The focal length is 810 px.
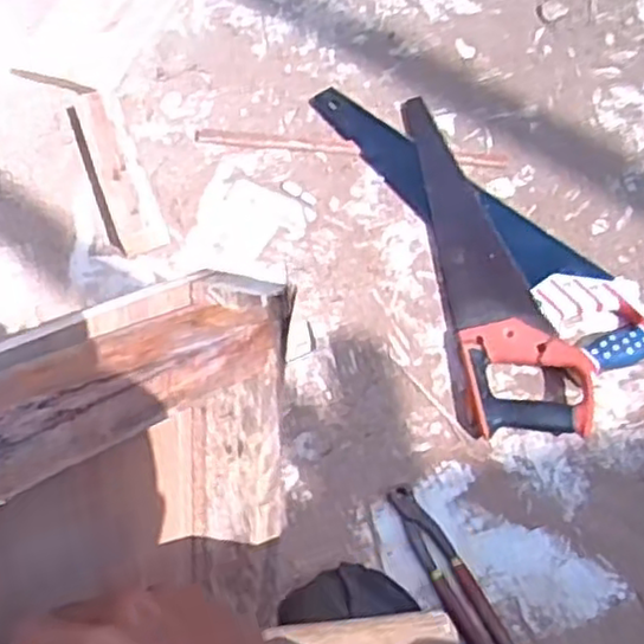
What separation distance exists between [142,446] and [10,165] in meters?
0.681

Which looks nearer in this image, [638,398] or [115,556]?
[115,556]

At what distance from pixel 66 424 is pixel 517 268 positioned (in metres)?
0.667

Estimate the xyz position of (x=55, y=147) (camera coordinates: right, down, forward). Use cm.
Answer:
(-35.7, -23.2, 110.4)

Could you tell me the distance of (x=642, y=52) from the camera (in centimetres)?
112.1

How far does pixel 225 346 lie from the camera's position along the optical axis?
0.501 m

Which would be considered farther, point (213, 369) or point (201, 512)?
point (201, 512)

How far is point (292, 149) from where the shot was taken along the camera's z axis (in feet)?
3.534

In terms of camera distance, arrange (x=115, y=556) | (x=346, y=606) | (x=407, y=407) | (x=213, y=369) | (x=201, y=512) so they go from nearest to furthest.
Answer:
(x=213, y=369) → (x=115, y=556) → (x=201, y=512) → (x=346, y=606) → (x=407, y=407)

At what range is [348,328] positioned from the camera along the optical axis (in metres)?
0.953

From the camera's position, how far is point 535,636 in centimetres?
78.0

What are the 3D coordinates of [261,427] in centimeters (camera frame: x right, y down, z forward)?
(-4.3, 7.6, 57.5)

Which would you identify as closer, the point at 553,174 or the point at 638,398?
the point at 638,398

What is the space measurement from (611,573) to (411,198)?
500 millimetres

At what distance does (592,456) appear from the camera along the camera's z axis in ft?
2.812

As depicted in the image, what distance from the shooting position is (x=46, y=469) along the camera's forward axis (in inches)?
15.47

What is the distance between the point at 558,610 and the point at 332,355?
0.364 m

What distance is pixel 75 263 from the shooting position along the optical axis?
3.339 feet

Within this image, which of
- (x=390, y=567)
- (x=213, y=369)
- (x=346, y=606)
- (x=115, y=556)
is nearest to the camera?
(x=213, y=369)

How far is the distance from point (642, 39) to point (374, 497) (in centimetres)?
75.8

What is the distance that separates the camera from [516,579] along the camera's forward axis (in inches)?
31.75

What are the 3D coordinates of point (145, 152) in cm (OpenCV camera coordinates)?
(-23.3, -22.3, 108.4)

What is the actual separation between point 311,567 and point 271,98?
632 mm
